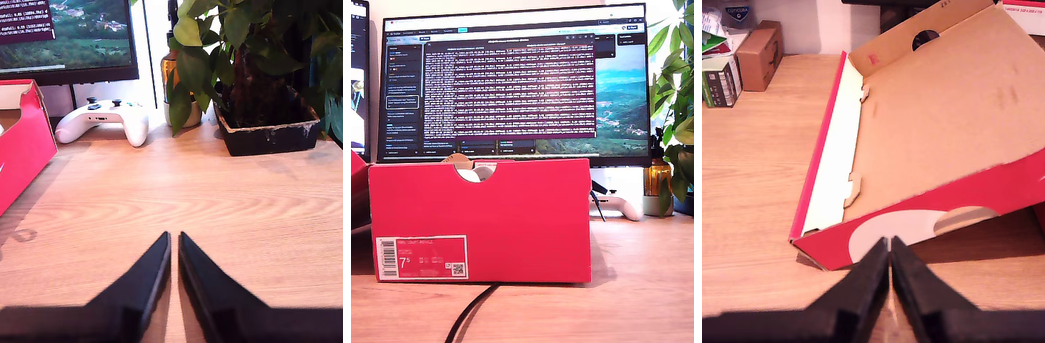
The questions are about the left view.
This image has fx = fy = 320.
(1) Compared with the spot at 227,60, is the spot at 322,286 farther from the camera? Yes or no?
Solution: No
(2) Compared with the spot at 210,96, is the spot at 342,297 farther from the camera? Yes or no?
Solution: No
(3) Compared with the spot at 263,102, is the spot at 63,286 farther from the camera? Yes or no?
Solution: No
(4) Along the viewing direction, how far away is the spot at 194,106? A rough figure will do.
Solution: 21 in
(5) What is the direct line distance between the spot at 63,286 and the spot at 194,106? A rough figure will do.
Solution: 14 in
